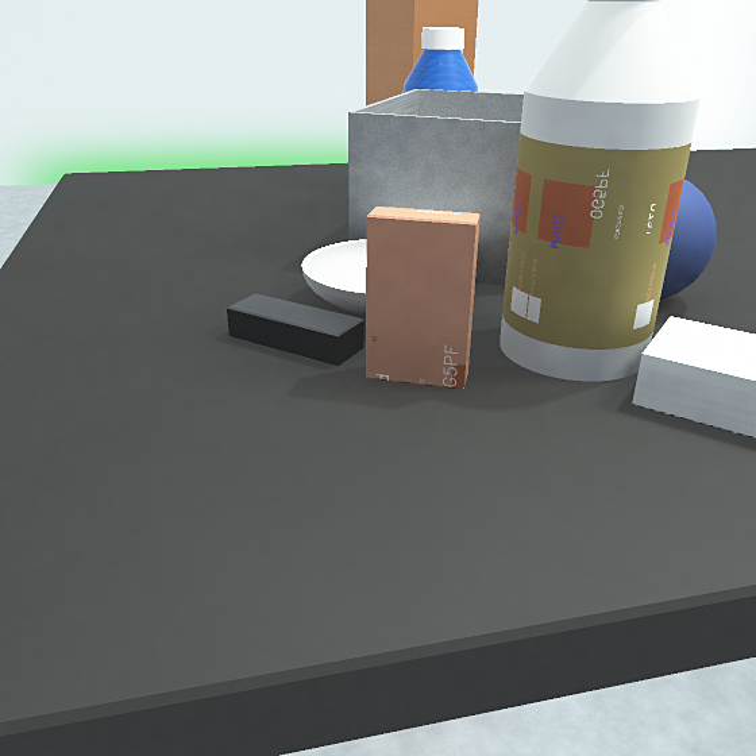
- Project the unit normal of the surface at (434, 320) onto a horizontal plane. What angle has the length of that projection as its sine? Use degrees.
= 90
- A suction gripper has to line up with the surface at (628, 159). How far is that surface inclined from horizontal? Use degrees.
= 90
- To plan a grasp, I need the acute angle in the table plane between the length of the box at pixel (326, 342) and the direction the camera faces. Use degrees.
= 61
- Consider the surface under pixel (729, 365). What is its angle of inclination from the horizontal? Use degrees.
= 1
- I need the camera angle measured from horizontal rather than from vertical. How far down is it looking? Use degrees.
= 28
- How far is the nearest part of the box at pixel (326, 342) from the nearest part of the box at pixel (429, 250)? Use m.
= 0.012
